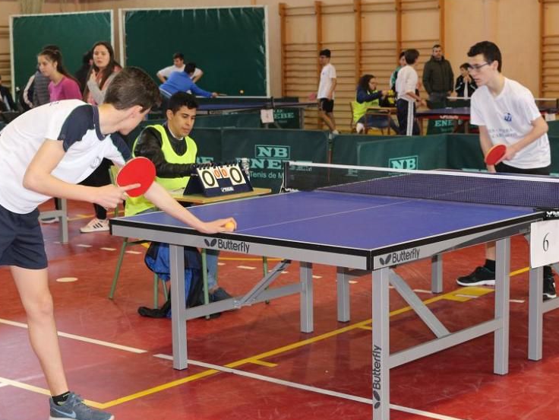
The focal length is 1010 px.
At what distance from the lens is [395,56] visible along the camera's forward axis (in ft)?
56.0

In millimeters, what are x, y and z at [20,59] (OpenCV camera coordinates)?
(-4787, -2778, 18831)

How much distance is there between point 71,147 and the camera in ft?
12.6

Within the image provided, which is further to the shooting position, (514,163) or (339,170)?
(339,170)

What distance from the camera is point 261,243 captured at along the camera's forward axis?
430cm

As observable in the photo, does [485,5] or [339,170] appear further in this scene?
[485,5]

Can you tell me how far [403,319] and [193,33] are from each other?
1234cm

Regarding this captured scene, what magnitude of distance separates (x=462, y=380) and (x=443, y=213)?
31.9 inches

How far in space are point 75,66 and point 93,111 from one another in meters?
14.9

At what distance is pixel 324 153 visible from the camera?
32.6 ft

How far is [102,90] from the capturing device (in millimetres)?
8577

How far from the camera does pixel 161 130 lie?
6226mm

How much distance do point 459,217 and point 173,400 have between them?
62.3 inches

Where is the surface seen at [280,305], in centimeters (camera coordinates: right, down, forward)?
(1, 61, 649)

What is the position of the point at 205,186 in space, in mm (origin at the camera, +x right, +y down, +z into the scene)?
(-440, -142, 6019)

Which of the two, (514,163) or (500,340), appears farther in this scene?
(514,163)

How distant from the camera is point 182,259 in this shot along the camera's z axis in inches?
194

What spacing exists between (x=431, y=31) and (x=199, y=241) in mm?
12703

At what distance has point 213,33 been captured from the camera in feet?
57.4

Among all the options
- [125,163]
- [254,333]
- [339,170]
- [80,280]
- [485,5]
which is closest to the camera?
[125,163]

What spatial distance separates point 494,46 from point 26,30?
14.1 meters

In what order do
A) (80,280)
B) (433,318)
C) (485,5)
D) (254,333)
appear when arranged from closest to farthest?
(433,318) < (254,333) < (80,280) < (485,5)

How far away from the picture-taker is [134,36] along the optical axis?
17609 millimetres
